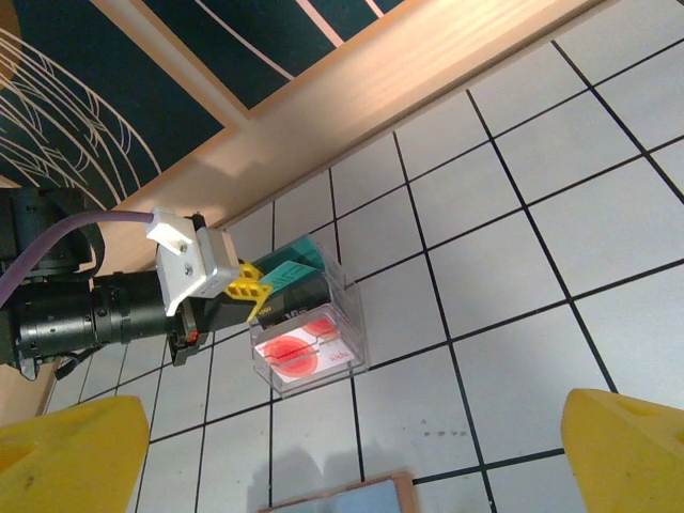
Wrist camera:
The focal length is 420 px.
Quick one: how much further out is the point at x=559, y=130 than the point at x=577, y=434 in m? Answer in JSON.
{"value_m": 0.315}
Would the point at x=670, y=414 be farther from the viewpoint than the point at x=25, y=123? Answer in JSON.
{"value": false}
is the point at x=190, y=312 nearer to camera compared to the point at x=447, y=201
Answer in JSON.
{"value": true}
